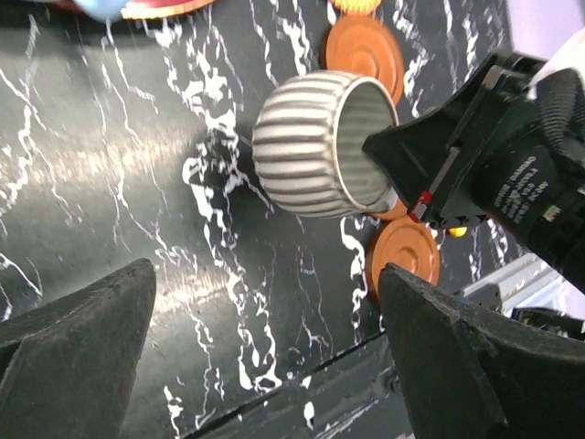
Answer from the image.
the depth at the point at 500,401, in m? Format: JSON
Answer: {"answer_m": 0.073}
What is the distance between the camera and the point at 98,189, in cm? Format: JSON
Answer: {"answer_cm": 28.0}
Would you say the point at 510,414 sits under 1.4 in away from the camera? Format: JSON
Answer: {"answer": false}
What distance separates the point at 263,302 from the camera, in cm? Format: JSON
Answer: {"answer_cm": 35.4}
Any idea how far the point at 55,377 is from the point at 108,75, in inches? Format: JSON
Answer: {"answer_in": 10.4}
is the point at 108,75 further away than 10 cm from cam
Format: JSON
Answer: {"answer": true}
